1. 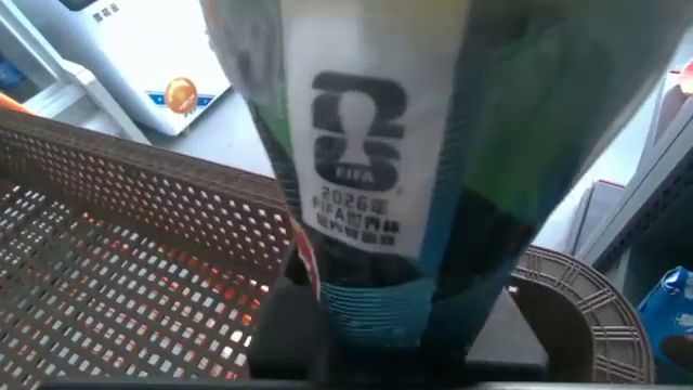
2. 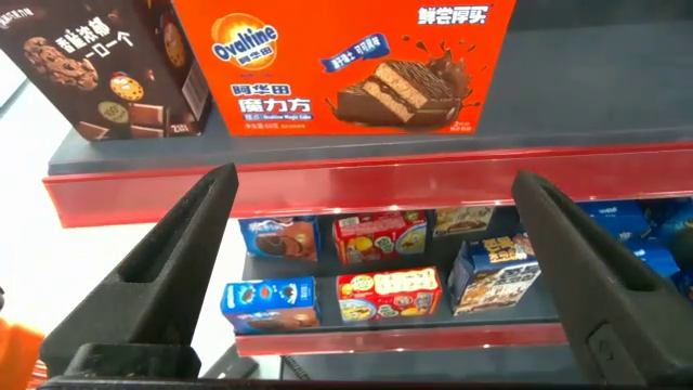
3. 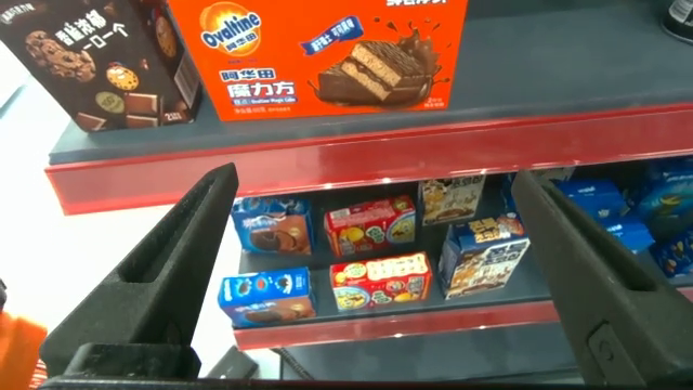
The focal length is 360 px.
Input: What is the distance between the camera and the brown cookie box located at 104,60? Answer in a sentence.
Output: The distance from the camera to the brown cookie box located at 104,60 comes out to 217 millimeters.
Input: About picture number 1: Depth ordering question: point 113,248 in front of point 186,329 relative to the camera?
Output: no
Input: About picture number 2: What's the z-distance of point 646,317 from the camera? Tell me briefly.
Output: Measured from the camera, point 646,317 is 70 millimeters away.
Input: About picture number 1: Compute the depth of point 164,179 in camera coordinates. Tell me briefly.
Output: The image puts point 164,179 at a depth of 246 millimeters.
